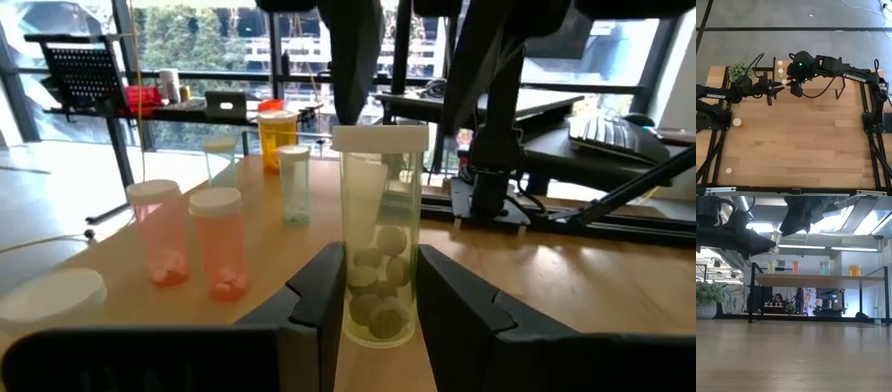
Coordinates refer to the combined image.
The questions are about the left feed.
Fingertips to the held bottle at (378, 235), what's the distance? About 16 mm
